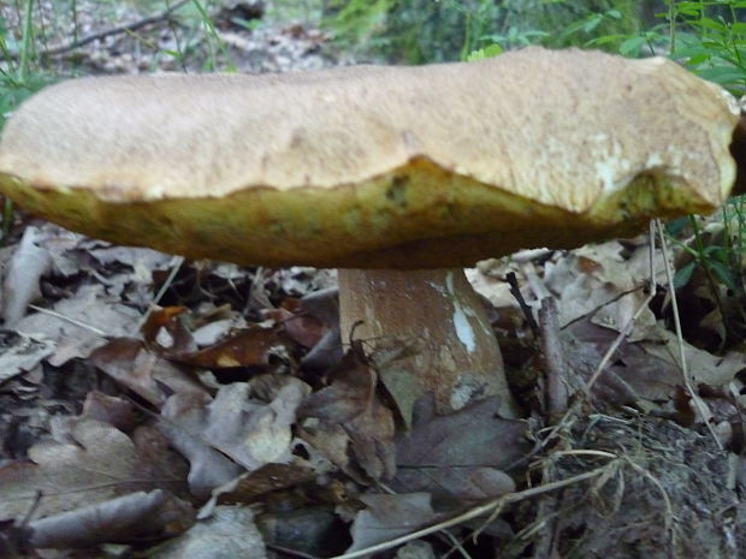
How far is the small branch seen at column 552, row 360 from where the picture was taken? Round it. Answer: Relative to the camera, the small branch seen at column 552, row 360 sits at a depth of 38 cm.
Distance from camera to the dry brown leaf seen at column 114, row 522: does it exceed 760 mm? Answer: Nope
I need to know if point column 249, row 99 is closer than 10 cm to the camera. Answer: Nope
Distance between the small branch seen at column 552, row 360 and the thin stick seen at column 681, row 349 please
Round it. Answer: The small branch seen at column 552, row 360 and the thin stick seen at column 681, row 349 sit about 4 cm from each other.
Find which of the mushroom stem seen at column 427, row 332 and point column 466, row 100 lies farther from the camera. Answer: Of the mushroom stem seen at column 427, row 332 and point column 466, row 100, the more remote from the camera is the mushroom stem seen at column 427, row 332.
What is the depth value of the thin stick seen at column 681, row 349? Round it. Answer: Seen from the camera, the thin stick seen at column 681, row 349 lies at a depth of 39 cm.
